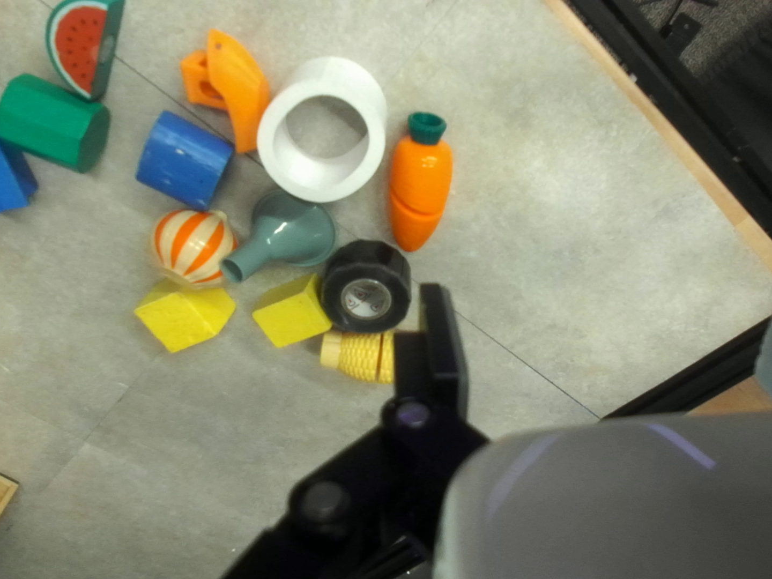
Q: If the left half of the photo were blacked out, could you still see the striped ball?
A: no
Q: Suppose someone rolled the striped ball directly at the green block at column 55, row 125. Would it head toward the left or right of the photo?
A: left
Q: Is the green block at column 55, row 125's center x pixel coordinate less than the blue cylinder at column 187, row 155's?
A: yes
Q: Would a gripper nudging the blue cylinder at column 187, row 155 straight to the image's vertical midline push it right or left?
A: right
